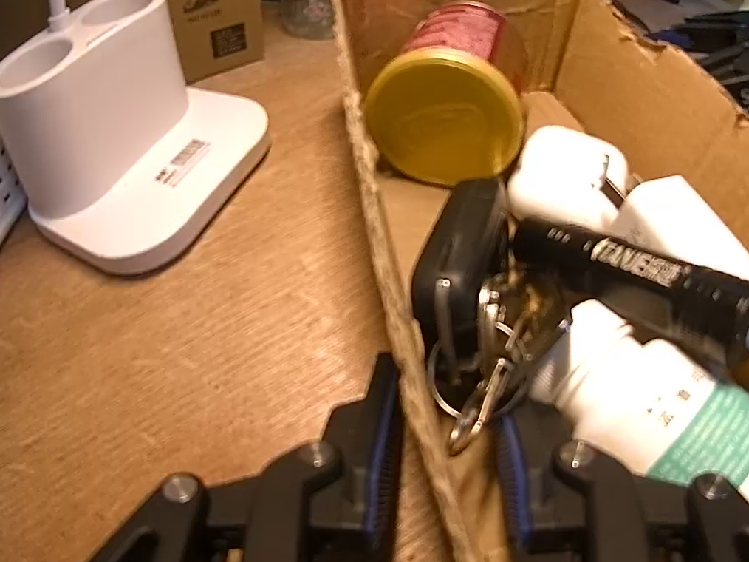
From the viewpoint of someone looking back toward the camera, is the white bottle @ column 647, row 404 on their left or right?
left

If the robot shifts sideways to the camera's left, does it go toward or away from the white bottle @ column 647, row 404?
away from

